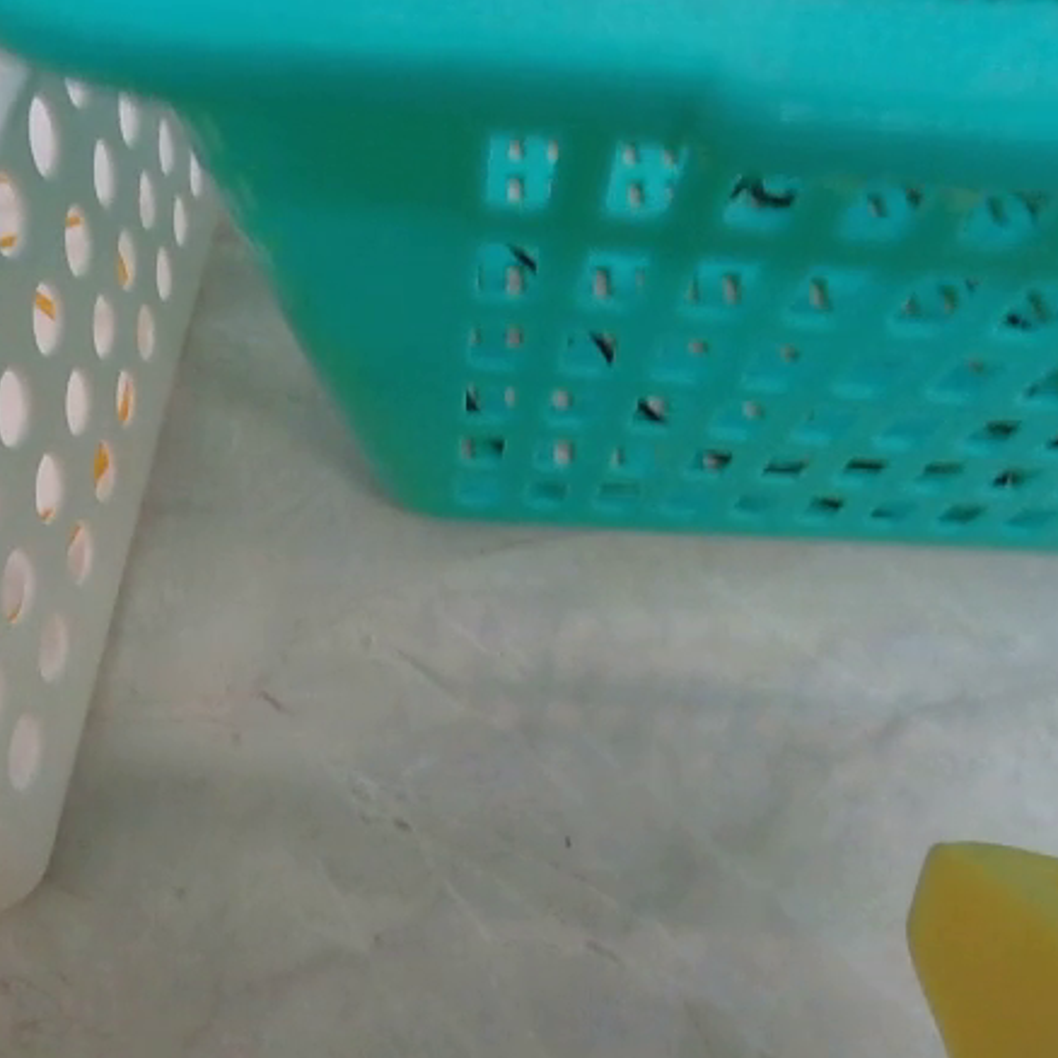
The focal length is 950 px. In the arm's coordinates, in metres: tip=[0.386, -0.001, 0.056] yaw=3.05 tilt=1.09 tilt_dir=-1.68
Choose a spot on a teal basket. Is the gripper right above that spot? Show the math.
Teal basket: pixel (551, 257)
Spot straight below the gripper: (424, 981)
Offset right in the image ≈ 0.009 m
Offset up in the image ≈ 0.046 m
Image right, in the arm's axes = (cos(yaw), sin(yaw)) = (cos(3.05), sin(3.05)) = (-0.996, 0.091)
Image up, in the arm's axes = (-sin(yaw), cos(yaw)) = (-0.091, -0.996)
Move = offset right * image right + offset up * image up = 0.009 * (-0.996, 0.091) + 0.046 * (-0.091, -0.996) = (-0.013, -0.045) m
Target = tip + move = (0.386, -0.001) + (-0.013, -0.045) = (0.373, -0.046) m
Length of the move = sqrt((-0.013)^2 + (-0.045)^2) = 0.047 m
Lined up (within 0.02 m)? 0.047 >= 0.02, so no
